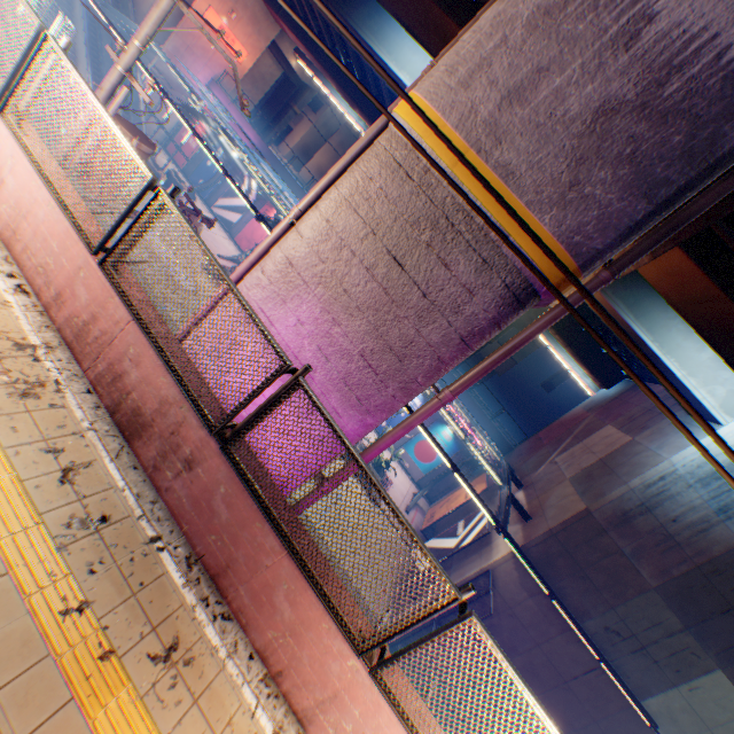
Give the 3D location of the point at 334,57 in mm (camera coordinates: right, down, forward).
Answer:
(-250, -2369, 2812)

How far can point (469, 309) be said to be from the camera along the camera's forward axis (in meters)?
4.60

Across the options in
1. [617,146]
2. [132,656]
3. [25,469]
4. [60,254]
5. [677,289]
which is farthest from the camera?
[677,289]

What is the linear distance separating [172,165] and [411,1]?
2922cm

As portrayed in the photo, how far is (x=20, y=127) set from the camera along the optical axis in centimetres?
475

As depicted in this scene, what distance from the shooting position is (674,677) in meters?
12.3

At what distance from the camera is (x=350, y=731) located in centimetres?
350

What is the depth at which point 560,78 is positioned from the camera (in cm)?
414

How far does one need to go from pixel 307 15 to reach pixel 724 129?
105 feet

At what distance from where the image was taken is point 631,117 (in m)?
3.96

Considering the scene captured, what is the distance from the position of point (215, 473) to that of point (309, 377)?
6.22ft

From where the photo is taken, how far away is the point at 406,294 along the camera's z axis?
482cm

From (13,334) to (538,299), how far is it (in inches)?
237

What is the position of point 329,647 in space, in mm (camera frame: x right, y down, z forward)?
(-358, 2695, 3527)

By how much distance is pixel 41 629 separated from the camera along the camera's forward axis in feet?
8.89

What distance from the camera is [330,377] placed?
519 cm

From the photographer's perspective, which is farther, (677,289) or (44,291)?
(677,289)

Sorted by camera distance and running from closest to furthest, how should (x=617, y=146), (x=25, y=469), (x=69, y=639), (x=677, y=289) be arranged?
(x=69, y=639), (x=25, y=469), (x=617, y=146), (x=677, y=289)

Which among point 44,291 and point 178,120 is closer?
point 44,291

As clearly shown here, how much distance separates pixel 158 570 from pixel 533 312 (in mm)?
21914

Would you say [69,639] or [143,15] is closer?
[69,639]

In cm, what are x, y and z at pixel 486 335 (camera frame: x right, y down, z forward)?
(152, -40, 466)

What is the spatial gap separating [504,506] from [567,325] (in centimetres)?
1433
